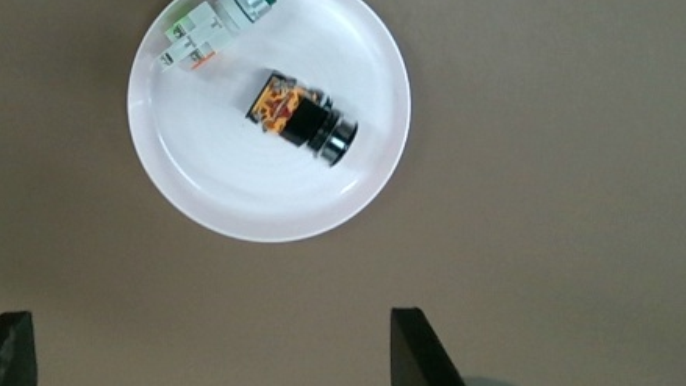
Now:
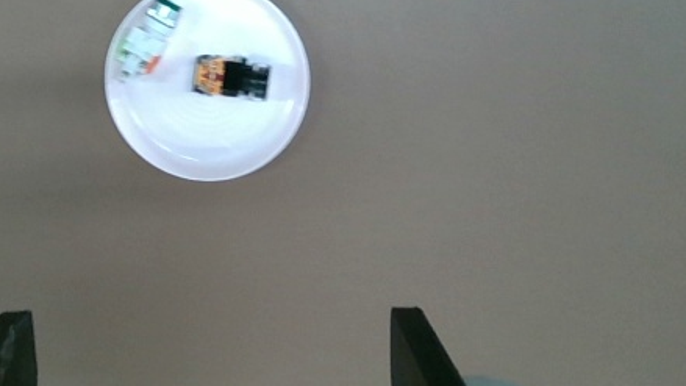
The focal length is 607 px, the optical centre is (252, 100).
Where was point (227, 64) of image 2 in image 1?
[302, 101]
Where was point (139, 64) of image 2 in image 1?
[191, 55]
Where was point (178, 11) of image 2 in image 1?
[270, 3]
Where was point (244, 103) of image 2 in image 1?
[304, 157]
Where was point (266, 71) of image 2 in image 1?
[352, 131]
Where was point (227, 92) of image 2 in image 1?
[288, 137]
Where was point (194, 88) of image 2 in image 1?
[248, 112]
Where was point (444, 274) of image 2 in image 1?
out of view
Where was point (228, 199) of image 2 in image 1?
[230, 256]
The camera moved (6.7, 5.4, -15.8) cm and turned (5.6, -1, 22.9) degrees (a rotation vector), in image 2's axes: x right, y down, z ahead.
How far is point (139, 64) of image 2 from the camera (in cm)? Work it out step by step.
Same point in image 1: (191, 55)
Lens distortion: small
With the camera's turn undone = (191, 55) rotated by (-5.6, 1, -22.9) degrees = (200, 138)
Parallax in y = 138 - 64 = 74 px
Pixels from centre = 138 - 100 = 38 px
Depth = (focal length * move down - pixels from centre * move ahead) / parallax = (607 * 5.4 - 38 * (-15.8)) / 74 = (3277.8 - (-600.4)) / 74 = 3878.2 / 74 = 52.4 cm
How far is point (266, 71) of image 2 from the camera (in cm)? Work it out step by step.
Same point in image 1: (352, 131)
Lens distortion: small
With the camera's turn undone = (352, 131) rotated by (-5.6, 1, -22.9) degrees = (379, 145)
Parallax in x = 379 - 266 = 113 px
Pixels from centre = 379 - 252 = 127 px
Depth = (focal length * move right - pixels from centre * move ahead) / parallax = (607 * 6.7 - 127 * (-15.8)) / 113 = (4066.9 - (-2006.6)) / 113 = 6073.5 / 113 = 53.7 cm
